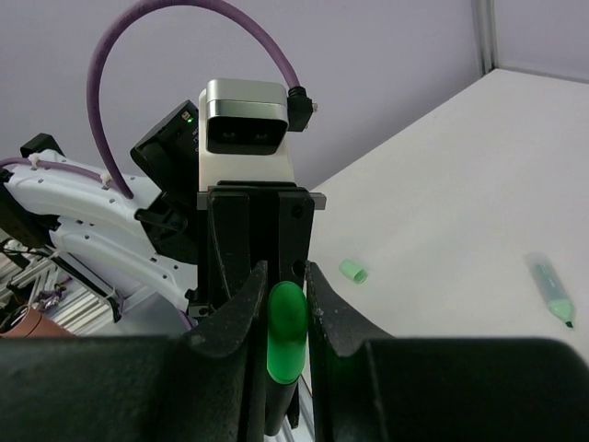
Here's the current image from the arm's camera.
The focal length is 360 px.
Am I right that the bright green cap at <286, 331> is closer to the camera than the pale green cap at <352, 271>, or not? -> Yep.
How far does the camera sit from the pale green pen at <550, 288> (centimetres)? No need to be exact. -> 42
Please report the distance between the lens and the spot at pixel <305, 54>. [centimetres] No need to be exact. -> 70
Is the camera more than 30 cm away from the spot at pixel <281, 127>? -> Nope.
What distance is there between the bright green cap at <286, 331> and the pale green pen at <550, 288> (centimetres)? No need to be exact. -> 43
